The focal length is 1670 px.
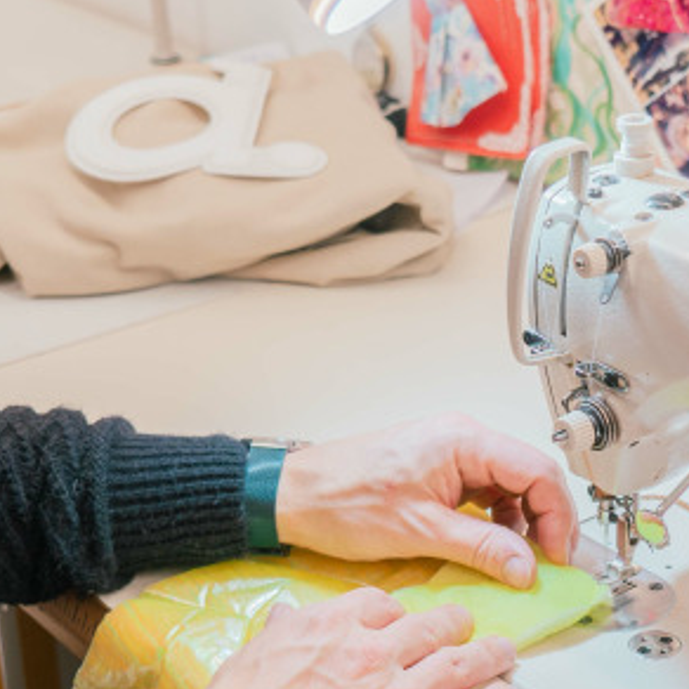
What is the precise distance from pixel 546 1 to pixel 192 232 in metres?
0.45

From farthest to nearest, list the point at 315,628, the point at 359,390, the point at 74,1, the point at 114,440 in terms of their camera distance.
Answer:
the point at 74,1 → the point at 359,390 → the point at 114,440 → the point at 315,628

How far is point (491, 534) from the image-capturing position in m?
1.06

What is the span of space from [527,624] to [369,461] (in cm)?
16

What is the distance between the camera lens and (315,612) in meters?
0.98

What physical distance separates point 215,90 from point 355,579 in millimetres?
786

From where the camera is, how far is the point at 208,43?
7.76 feet

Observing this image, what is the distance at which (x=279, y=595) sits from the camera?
42.4 inches

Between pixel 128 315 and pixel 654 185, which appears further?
pixel 128 315

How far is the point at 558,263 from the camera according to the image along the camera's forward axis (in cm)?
100

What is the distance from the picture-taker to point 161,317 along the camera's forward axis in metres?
1.54

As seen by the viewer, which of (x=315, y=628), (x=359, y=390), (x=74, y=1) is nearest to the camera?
(x=315, y=628)

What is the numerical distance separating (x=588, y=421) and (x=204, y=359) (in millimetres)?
525

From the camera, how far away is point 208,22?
2.35 metres

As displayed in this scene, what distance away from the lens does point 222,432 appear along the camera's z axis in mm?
1259

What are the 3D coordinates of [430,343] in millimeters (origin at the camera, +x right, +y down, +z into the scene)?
(75, -1, 1450)

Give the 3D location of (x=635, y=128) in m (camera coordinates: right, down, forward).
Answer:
(0.18, -0.13, 1.00)

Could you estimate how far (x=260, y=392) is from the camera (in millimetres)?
1376

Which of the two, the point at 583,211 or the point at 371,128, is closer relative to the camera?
the point at 583,211

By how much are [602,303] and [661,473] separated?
126mm

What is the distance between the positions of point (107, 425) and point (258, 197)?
18.5 inches

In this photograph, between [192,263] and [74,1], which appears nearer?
[192,263]

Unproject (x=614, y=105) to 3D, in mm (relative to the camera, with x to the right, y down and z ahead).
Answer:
(269, -238, 1650)
